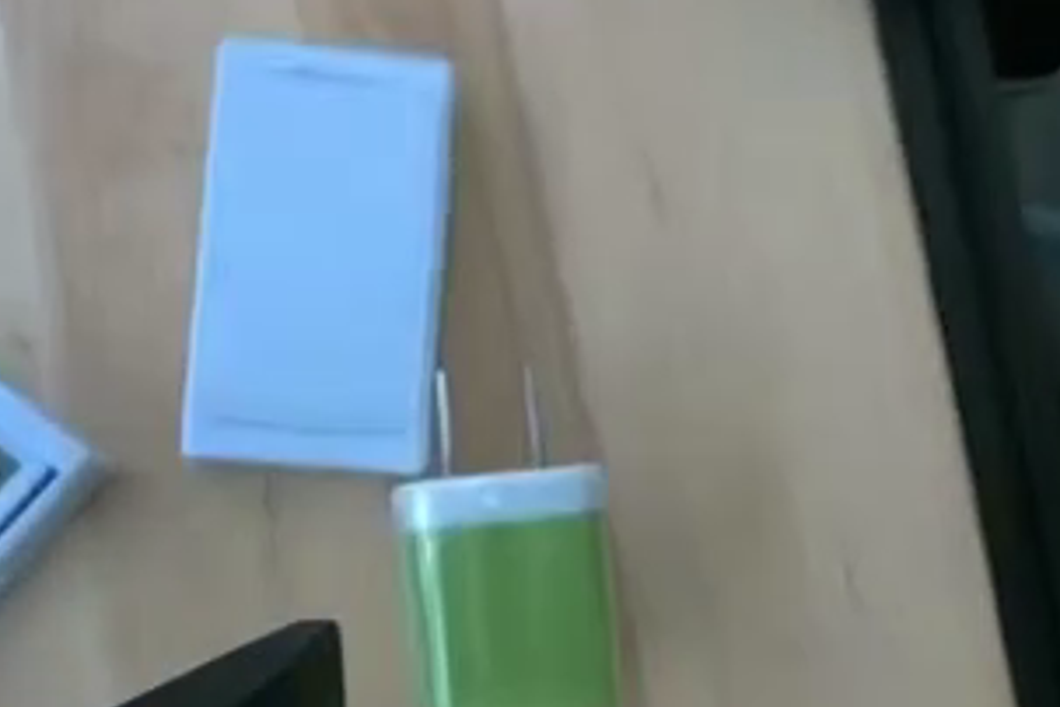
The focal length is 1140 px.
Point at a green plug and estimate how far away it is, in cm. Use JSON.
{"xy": [509, 600], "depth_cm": 14.7}
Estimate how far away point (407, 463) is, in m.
0.158
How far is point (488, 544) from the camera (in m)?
0.146
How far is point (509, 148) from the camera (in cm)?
18.0
